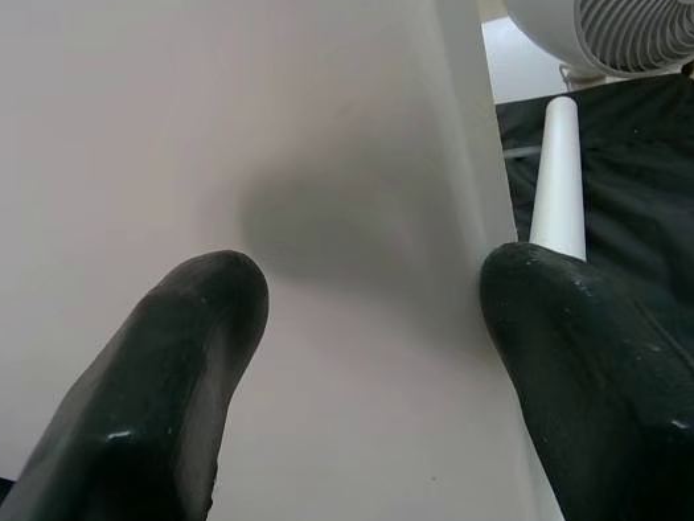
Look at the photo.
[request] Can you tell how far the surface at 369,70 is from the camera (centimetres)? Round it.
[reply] 9
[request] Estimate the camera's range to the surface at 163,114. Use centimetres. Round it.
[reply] 10
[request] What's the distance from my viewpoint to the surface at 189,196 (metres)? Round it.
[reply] 0.11
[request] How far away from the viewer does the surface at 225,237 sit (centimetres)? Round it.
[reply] 11
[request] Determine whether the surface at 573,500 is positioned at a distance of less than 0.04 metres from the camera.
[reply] No
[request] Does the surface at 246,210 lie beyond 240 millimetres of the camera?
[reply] No
